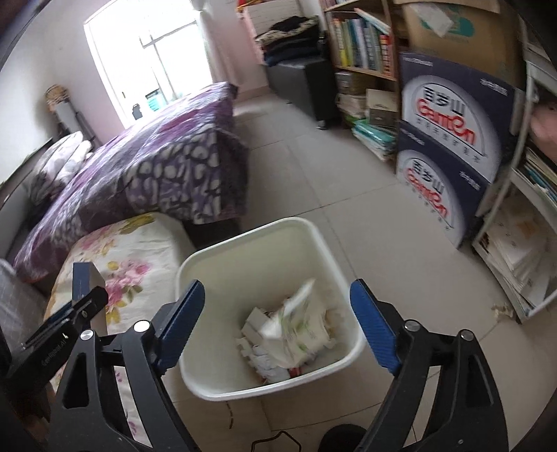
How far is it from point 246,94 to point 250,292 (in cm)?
232.1

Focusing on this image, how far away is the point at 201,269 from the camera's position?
0.327 meters

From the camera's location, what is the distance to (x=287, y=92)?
1.374m

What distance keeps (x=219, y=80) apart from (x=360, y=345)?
2440mm

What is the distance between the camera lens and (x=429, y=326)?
0.370 m

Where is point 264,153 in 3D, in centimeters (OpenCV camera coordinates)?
(-7.5, -37.6, 105.2)

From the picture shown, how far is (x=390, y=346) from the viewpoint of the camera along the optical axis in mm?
66

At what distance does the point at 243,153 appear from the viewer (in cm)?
52.9

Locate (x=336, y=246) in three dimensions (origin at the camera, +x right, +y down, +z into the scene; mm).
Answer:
(163, 55, 587)

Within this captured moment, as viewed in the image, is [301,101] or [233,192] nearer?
[233,192]

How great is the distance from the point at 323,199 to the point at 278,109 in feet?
3.899

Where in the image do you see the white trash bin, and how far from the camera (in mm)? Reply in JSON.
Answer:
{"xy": [216, 253], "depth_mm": 326}

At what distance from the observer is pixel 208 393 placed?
180mm

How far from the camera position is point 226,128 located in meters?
0.591

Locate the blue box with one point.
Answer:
[81, 278]

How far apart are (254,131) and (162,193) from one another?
983 millimetres

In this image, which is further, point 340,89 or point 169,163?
point 340,89

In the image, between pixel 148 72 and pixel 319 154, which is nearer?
pixel 319 154

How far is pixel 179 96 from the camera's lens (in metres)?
1.998
